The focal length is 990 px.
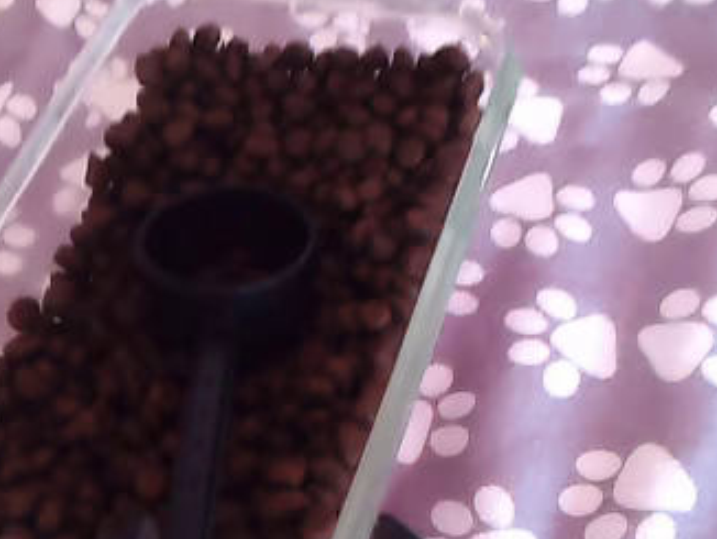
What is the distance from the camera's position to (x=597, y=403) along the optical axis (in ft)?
0.912

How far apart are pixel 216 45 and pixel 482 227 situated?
0.098 m

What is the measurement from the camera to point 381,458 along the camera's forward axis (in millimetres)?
208

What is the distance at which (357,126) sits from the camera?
0.281 m

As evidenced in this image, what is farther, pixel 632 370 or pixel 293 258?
pixel 632 370

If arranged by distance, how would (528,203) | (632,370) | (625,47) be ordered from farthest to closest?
(625,47) → (528,203) → (632,370)

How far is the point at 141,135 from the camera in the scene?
286 millimetres

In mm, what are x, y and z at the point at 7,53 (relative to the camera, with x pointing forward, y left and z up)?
(363, 129, 80)

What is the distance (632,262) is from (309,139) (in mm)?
102

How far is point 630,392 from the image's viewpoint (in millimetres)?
280

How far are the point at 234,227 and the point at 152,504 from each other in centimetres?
7.9

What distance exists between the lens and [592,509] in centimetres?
26.0

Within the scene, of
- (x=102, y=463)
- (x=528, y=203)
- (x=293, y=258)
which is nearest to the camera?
(x=102, y=463)

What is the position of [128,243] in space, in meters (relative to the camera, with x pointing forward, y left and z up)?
(0.273, 0.064, 0.008)

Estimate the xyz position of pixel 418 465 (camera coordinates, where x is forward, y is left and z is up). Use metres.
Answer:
(0.268, -0.016, -0.053)

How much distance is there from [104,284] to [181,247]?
0.089ft

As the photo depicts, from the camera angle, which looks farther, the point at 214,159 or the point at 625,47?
the point at 625,47

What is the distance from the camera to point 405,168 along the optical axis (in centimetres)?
27.2

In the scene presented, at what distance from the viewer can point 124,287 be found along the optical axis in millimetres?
268

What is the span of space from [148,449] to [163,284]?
41 mm

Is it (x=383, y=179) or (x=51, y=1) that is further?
(x=51, y=1)

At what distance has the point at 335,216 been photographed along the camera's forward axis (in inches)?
10.54

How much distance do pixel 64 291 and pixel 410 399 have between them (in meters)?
0.103
